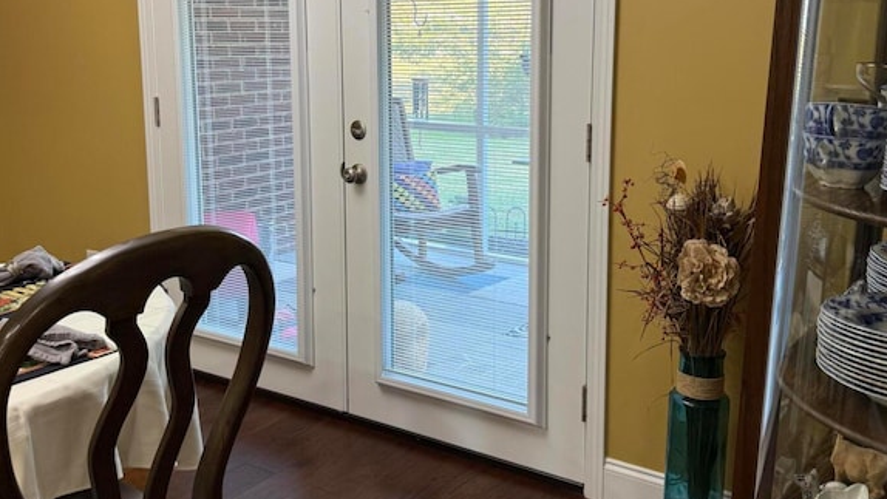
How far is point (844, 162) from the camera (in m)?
1.263
